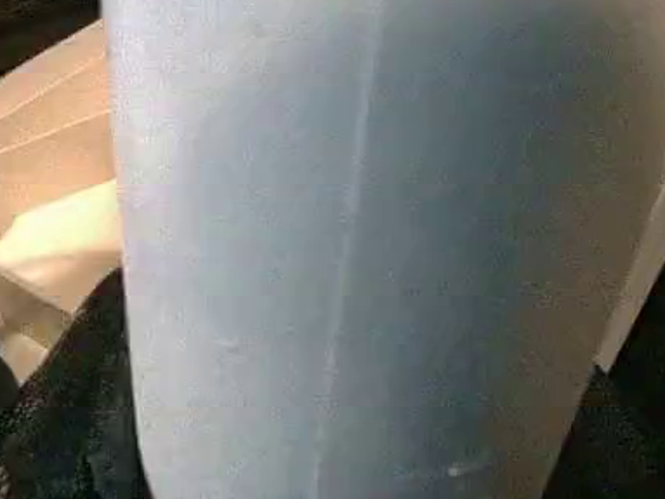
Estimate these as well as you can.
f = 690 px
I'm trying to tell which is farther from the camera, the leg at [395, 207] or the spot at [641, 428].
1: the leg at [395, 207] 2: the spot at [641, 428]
2
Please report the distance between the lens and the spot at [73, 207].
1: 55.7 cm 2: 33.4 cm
2
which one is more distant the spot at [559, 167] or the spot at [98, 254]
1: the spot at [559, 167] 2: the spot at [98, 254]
2
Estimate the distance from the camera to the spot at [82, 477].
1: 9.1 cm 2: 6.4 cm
2
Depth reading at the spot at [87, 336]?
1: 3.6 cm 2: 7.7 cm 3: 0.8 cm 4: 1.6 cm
2
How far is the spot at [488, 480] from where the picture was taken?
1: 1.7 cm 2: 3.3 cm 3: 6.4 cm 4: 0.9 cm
3
